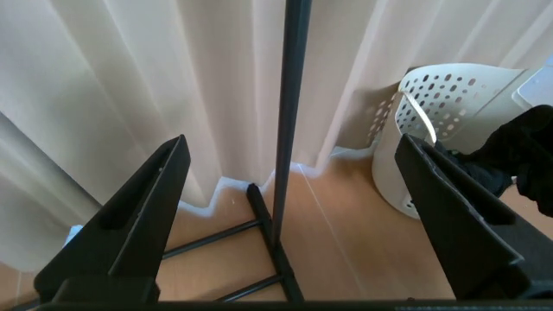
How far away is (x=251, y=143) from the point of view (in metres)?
0.719

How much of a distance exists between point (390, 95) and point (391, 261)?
1.542ft

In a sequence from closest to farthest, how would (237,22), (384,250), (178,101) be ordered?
(237,22) → (178,101) → (384,250)

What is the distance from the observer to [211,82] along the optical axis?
588 mm

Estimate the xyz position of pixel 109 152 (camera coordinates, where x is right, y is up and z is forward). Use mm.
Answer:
(-333, 6, 580)

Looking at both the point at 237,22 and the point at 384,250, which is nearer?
the point at 237,22

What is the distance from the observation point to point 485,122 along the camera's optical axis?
88.0 cm

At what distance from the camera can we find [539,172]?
22.64 inches

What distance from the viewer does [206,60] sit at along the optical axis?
21.38 inches

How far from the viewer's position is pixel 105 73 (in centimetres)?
46.3

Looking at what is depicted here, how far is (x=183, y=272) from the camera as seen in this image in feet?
2.545

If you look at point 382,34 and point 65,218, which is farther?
point 65,218

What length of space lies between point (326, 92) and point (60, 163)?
56.6 cm

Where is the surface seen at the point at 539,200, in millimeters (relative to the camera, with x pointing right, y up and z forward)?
(552, -94, 581)

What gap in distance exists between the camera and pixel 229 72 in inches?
21.61

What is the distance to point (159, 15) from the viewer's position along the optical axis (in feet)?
1.413

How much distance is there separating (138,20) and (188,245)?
0.607 meters

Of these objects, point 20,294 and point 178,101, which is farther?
point 20,294

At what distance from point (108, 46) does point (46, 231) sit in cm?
58.1

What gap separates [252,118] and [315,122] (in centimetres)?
22.0

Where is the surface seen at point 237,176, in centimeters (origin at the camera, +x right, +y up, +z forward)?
(-10.9, -6.6, 88.6)

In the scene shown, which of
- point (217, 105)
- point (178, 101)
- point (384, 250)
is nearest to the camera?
point (178, 101)

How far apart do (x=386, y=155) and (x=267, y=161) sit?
0.342m
